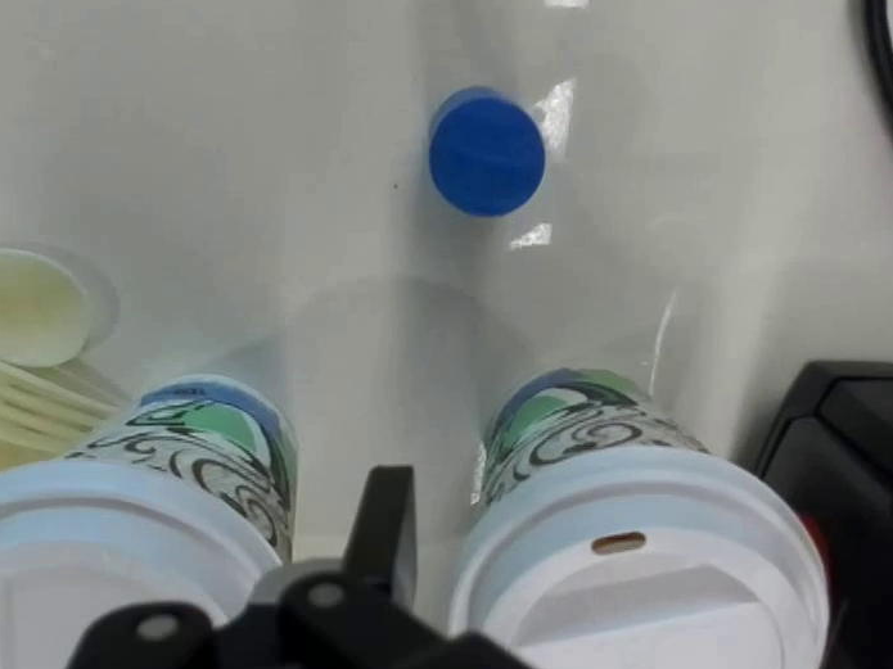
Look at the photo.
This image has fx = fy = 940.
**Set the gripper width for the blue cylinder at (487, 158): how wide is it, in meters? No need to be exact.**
around 0.03 meters

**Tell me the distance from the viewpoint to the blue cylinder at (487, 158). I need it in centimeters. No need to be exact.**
around 24 centimeters

